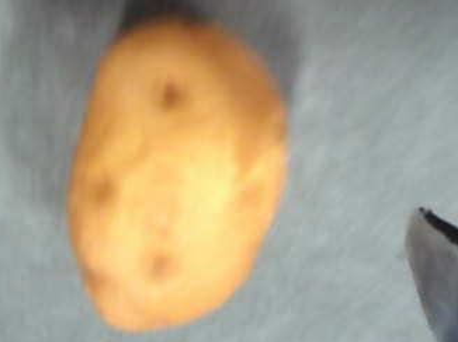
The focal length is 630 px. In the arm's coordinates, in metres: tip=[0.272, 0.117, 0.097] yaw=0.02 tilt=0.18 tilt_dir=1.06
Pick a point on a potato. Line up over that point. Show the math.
Potato: pixel (177, 170)
Going straight down, the gripper lands at: (188, 174)
Error right in the image ≈ -0.003 m
Error up in the image ≈ 0.000 m
Image right, in the arm's axes = (cos(yaw), sin(yaw)) = (cos(0.02), sin(0.02)) = (1.000, 0.020)
Image up, in the arm's axes = (-sin(yaw), cos(yaw)) = (-0.020, 1.000)
Move = error right × image right + error up × image up = -0.003 × (1.000, 0.020) + 0.000 × (-0.020, 1.000) = (-0.003, 0.000) m
Goal = tip + move = (0.272, 0.117) + (-0.003, 0.000) = (0.269, 0.117) m
Length of the move = √((-0.003)² + 0.000²) = 0.003 m
Lined up to begin with (within 0.02 m)? 0.003 < 0.02, so yes
